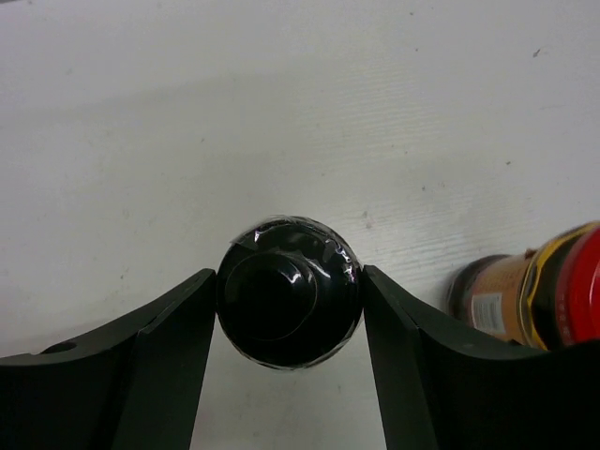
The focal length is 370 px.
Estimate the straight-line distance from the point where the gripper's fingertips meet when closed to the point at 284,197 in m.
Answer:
0.119

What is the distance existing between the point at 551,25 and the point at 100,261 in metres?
0.375

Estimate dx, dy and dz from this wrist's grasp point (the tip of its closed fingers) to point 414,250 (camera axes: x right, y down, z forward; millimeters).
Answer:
(80, -4, 97)

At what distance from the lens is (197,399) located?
0.120 m

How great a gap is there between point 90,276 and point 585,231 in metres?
0.281

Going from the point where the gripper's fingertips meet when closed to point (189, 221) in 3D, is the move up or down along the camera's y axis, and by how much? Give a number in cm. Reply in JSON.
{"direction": "up", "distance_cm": 2.4}

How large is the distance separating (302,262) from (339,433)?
0.500 ft

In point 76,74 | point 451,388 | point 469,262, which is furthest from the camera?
point 76,74

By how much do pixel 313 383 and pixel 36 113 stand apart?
29.5cm

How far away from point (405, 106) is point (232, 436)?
253 mm

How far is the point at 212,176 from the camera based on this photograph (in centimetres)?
26.7

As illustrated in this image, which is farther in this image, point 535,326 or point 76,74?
point 76,74

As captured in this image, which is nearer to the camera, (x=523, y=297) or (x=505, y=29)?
(x=523, y=297)

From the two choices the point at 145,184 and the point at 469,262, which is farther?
the point at 145,184

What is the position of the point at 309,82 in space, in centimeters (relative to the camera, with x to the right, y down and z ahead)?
(0.6, -11.0, 27.8)

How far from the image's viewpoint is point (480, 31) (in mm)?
277

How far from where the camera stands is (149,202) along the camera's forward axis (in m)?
0.267

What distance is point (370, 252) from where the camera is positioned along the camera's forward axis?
248 millimetres

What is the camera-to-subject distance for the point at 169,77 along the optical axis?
0.288 metres

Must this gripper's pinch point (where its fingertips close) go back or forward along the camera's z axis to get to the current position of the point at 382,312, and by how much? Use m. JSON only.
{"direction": "back", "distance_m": 0.037}

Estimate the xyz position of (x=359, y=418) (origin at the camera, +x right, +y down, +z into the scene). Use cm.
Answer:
(3.6, 11.8, 22.7)

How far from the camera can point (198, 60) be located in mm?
289

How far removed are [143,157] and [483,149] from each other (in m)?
0.246

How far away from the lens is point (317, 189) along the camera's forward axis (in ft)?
0.852

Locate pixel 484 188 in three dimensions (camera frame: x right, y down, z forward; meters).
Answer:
(0.125, -0.027, 0.251)

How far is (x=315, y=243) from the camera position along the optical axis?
134 millimetres

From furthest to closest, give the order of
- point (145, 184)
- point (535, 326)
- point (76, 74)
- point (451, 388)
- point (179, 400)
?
point (76, 74) > point (145, 184) > point (535, 326) > point (179, 400) > point (451, 388)
